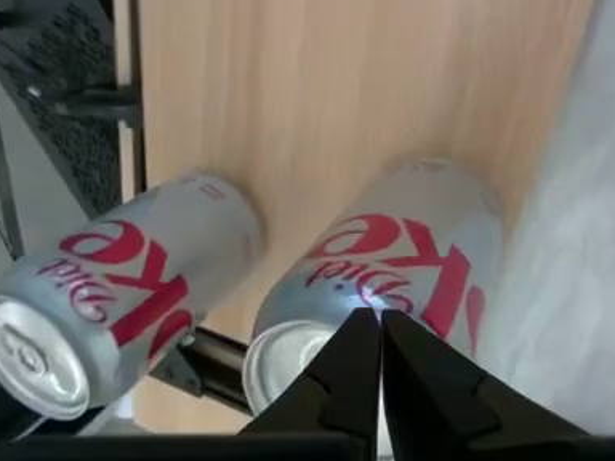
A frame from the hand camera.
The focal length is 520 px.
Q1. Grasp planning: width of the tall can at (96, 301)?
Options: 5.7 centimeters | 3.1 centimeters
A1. 5.7 centimeters

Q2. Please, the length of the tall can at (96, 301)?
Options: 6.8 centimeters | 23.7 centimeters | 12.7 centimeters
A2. 12.7 centimeters

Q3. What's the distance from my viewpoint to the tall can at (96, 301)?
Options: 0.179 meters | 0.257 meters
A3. 0.179 meters

